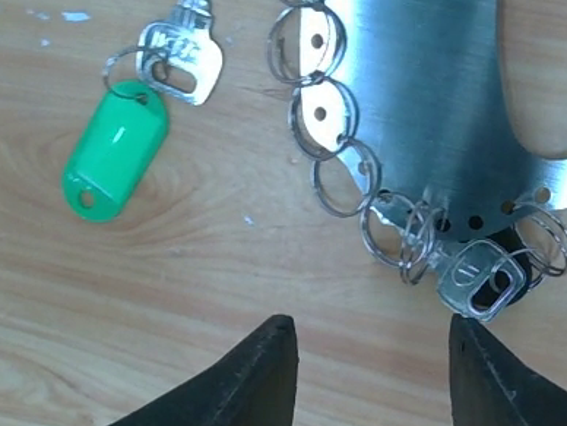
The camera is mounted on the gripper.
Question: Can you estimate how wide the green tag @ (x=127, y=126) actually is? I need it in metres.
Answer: about 0.022 m

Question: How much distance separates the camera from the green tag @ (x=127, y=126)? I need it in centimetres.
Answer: about 18.7 cm

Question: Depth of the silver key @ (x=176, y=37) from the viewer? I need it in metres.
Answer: about 0.180 m

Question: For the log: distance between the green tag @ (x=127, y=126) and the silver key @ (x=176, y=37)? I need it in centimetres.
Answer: about 3.0 cm

